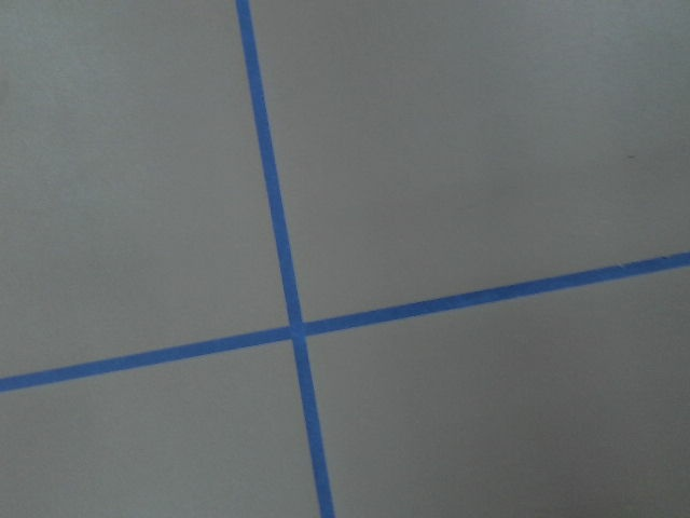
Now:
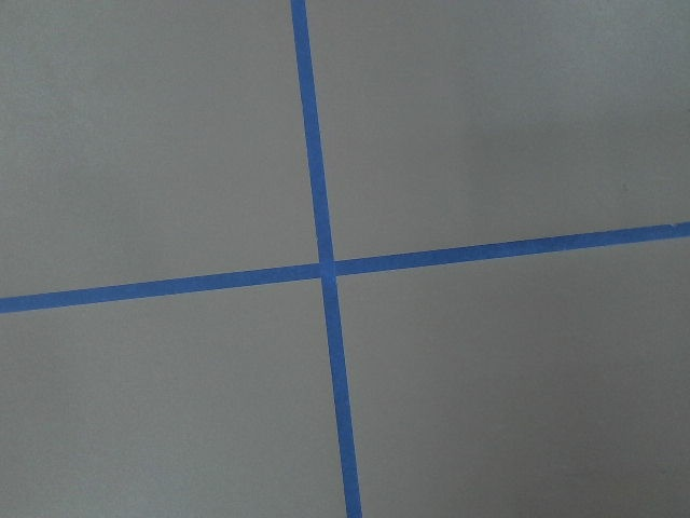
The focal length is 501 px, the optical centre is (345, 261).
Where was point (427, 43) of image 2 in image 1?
[375, 116]
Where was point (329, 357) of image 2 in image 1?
[304, 414]
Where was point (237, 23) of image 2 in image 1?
[202, 112]
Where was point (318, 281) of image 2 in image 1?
[289, 342]
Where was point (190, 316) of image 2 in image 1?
[174, 383]
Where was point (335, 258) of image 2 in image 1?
[304, 320]
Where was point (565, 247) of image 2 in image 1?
[518, 295]
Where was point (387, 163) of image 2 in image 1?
[346, 228]
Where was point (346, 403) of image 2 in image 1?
[323, 456]
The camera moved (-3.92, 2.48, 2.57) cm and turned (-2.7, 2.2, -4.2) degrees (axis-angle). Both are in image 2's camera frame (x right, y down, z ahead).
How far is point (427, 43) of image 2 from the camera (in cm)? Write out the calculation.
Match in image 1: (375, 116)
Lens distortion: small
With the camera's turn undone = (375, 116) rotated by (2.7, -2.2, 4.2) degrees = (368, 92)
Parallax in x = 368 - 427 = -59 px
Pixels from centre = 368 - 345 = 23 px
Depth = (focal length * move right - pixels from centre * move ahead) / parallax = (501 * (-3.92) - 23 * 2.57) / (-59) = (-1963.92 - 59.11) / (-59) = -2023.03 / (-59) = 34.3 cm
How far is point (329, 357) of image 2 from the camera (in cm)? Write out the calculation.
Match in image 1: (304, 414)
Lens distortion: small
With the camera's turn undone = (304, 414) rotated by (2.7, -2.2, 4.2) degrees = (275, 385)
Parallax in x = 275 - 329 = -54 px
Pixels from centre = 275 - 345 = -70 px
Depth = (focal length * move right - pixels from centre * move ahead) / parallax = (501 * (-3.92) - (-70) * 2.57) / (-54) = (-1963.92 - (-179.9)) / (-54) = -1784.02 / (-54) = 33.0 cm
